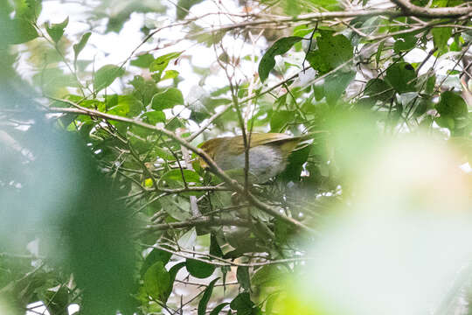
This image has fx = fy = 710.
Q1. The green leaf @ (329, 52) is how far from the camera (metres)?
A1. 0.509

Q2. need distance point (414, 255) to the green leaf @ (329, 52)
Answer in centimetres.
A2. 15.6

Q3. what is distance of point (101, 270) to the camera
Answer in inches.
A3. 15.3

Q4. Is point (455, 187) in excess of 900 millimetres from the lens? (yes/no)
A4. No

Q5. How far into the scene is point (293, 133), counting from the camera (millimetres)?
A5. 662

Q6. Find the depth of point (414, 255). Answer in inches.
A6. 17.9

